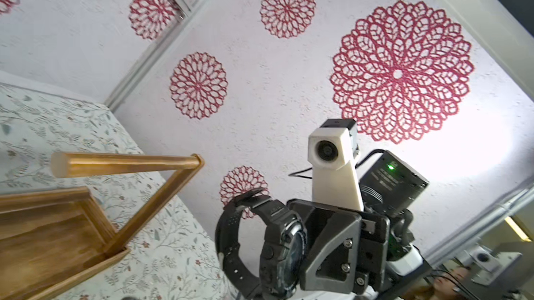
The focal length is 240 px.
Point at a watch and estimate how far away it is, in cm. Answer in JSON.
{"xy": [268, 288], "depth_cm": 16.6}
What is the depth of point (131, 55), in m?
0.772
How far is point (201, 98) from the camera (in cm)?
84.7
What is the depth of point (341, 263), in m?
0.206
